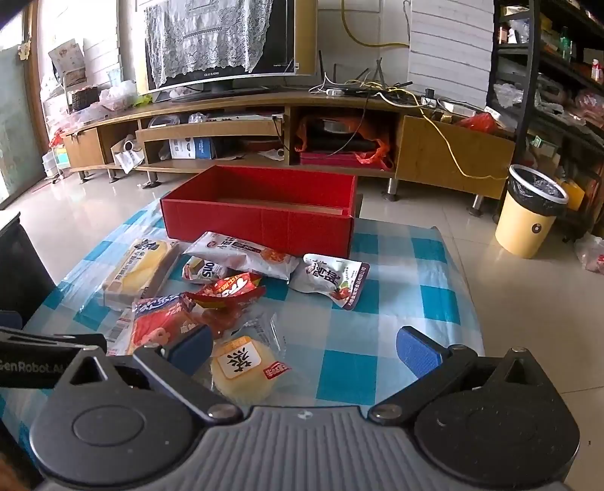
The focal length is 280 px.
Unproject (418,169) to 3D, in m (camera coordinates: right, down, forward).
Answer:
(0.397, -0.326, 0.884)

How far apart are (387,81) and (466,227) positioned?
2.352ft

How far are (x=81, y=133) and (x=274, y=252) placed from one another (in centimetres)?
162.4

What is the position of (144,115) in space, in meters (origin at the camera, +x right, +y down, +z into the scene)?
(-0.694, -0.639, 0.952)

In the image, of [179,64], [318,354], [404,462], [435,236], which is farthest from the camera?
[179,64]

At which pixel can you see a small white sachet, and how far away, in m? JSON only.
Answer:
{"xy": [332, 278], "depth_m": 0.337}

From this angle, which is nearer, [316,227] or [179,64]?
[316,227]

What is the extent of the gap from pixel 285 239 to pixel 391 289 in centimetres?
15.0

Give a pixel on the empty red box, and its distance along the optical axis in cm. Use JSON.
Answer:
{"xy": [261, 221], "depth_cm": 36.2}

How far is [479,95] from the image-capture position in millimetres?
919

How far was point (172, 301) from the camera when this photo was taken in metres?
0.261

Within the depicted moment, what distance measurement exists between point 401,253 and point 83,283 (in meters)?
0.484

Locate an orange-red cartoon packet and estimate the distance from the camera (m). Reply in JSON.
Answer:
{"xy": [159, 329], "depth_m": 0.217}

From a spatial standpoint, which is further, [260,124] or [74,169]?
[74,169]

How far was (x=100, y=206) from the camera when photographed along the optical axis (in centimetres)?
111.2

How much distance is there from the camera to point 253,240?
381mm

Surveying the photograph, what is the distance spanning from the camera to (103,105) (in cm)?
101.2

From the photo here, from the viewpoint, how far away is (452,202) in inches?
42.91

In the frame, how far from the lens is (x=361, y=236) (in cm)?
43.2

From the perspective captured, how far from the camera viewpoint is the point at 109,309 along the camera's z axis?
300mm
